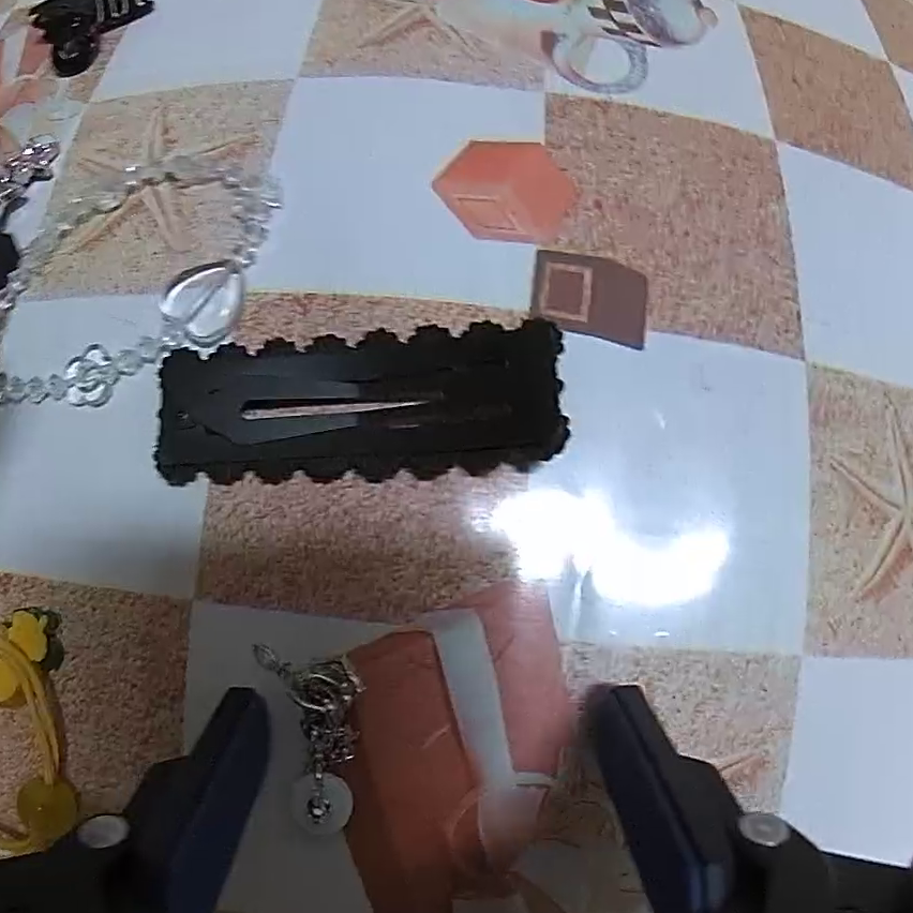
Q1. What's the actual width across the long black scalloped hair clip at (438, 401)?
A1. Around 2.6cm across.

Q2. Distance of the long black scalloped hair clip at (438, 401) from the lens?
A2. Somewhere near 12.3cm.

